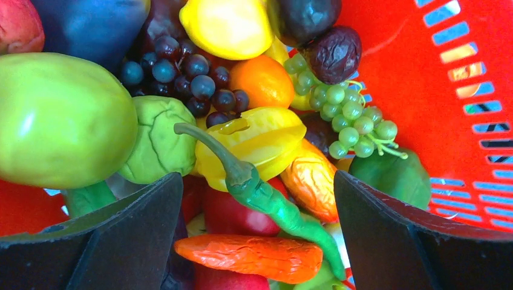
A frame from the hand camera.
the green pepper near (x=251, y=191) left-right offset: 0.004 meters to the left
